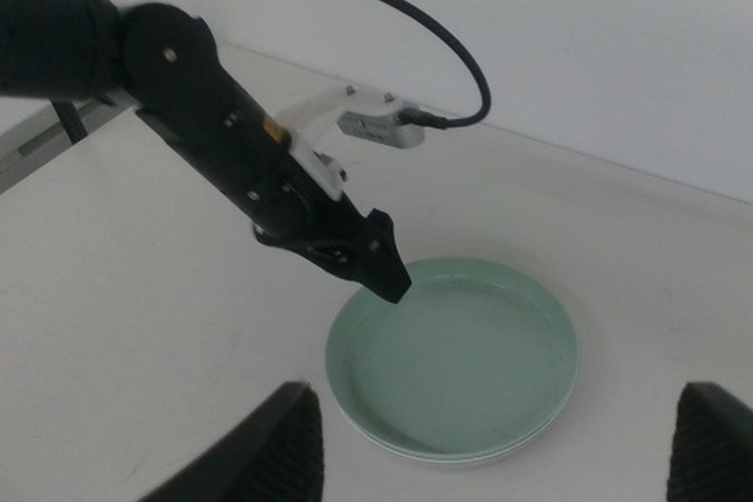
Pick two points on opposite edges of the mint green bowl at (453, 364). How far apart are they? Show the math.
True size ~ 17.9 cm
Edges: (349, 415), (560, 306)
Apparent size = sqrt((560 - 349)**2 + (415 - 306)**2) = 237 px
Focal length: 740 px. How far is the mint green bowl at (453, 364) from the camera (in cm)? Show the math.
Distance from the camera = focal length * true size / apparent size = 740 * 17.9 / 237 = 55.9 cm
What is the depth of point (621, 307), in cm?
58.7
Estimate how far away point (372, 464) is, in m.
0.505
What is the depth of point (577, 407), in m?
0.527
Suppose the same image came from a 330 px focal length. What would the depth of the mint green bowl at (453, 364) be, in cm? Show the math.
Distance from the camera = focal length * true size / apparent size = 330 * 17.9 / 237 = 24.9 cm
